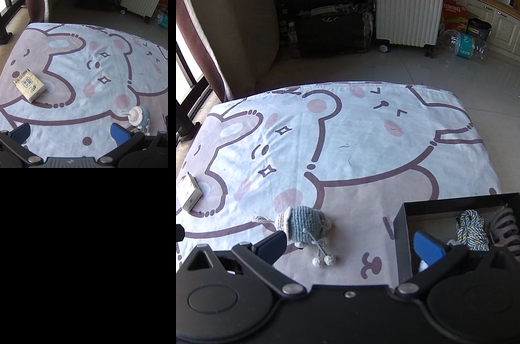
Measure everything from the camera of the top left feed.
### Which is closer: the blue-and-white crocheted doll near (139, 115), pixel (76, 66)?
Should be the blue-and-white crocheted doll near (139, 115).

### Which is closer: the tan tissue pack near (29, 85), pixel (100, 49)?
Should be the tan tissue pack near (29, 85).

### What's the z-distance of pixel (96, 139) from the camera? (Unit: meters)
Pixel (96, 139) sits about 0.251 m away.

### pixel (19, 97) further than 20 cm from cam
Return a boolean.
True

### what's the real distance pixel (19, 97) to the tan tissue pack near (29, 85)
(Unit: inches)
Around 1.9 in.

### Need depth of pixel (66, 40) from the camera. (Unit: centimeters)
Roughly 39.9 cm from the viewpoint.

